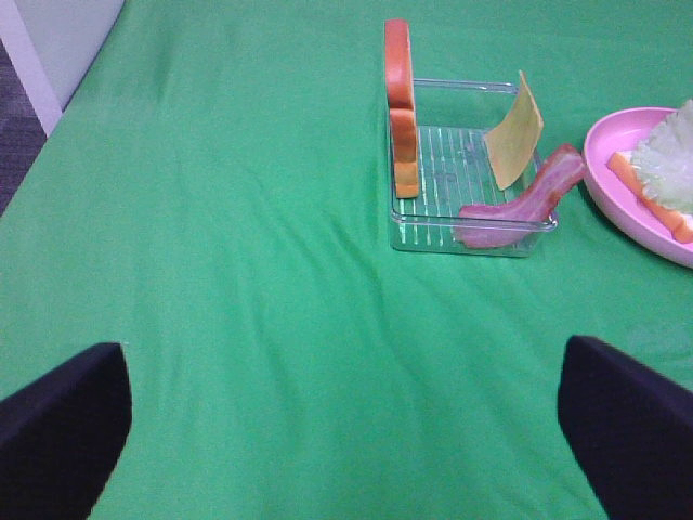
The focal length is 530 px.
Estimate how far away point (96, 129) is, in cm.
54.6
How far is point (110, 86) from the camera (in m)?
0.59
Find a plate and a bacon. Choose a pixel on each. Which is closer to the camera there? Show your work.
Plate: at (617, 132), depth ~ 55.9 cm
Bacon: at (564, 168), depth ~ 42.8 cm
Compare the depths: 42.8 < 55.9
Closer: bacon
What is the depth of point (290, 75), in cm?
62.5
